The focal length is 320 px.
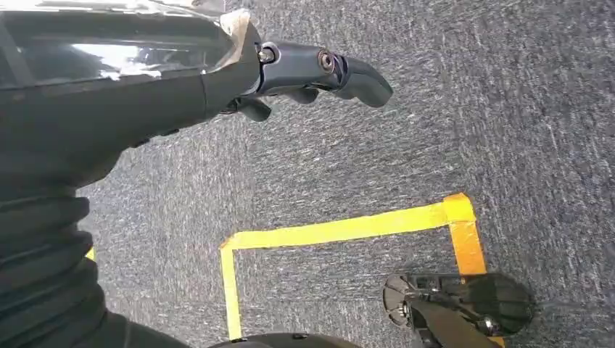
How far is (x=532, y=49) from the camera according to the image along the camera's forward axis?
16.56 inches

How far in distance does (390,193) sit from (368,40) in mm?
267

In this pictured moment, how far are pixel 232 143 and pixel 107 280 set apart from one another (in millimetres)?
494

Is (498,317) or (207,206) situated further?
(207,206)

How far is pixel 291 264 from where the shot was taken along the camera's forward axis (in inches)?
21.46

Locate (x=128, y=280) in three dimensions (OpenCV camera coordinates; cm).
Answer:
(-42.2, 25.0, 74.4)

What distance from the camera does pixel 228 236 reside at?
0.620 meters

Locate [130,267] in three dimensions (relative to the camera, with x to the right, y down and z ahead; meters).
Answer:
(-0.417, 0.217, 0.745)

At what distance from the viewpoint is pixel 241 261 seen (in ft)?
1.956

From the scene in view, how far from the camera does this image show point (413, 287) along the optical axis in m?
0.431

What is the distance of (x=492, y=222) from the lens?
1.361 ft

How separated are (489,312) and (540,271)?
8.0 centimetres

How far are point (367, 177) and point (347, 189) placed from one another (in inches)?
1.50

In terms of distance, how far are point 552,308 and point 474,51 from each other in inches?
13.89

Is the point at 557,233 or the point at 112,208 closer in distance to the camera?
the point at 557,233

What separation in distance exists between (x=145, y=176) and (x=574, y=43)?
0.841 metres

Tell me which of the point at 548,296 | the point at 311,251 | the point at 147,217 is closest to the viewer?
the point at 548,296

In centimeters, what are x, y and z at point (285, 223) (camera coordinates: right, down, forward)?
(-3.7, 8.5, 56.2)

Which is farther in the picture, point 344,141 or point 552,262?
point 344,141

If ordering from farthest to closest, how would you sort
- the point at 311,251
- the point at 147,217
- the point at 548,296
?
the point at 147,217 → the point at 311,251 → the point at 548,296

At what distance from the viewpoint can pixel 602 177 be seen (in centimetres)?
36.9

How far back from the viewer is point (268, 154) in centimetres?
60.1

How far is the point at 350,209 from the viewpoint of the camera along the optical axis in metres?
0.509
